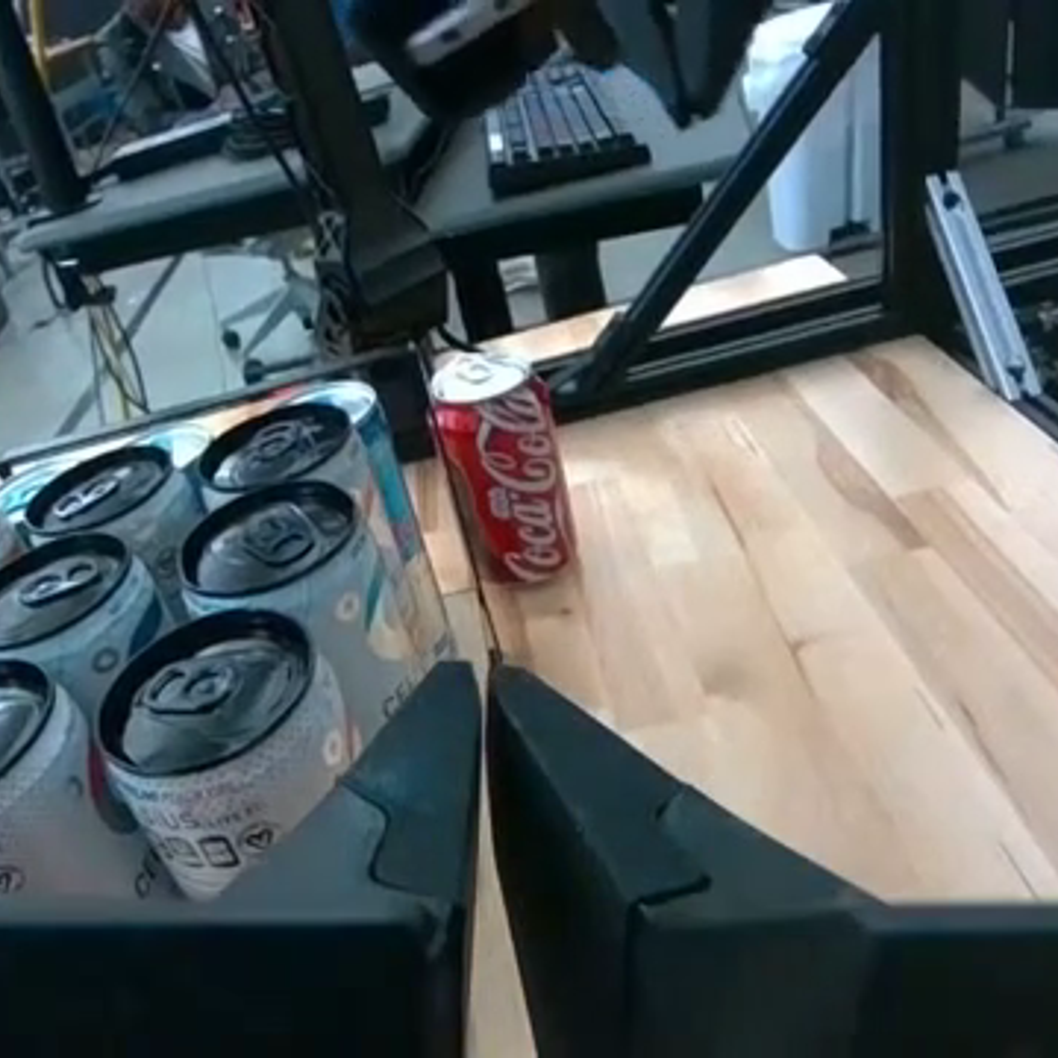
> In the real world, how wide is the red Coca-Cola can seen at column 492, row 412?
around 59 mm
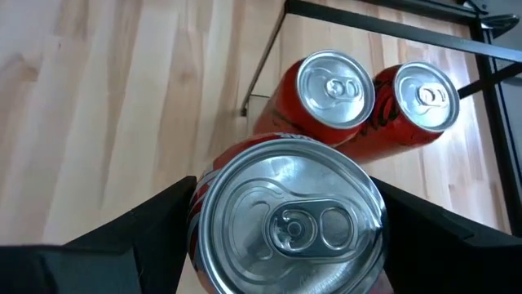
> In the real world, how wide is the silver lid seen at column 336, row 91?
around 54 mm
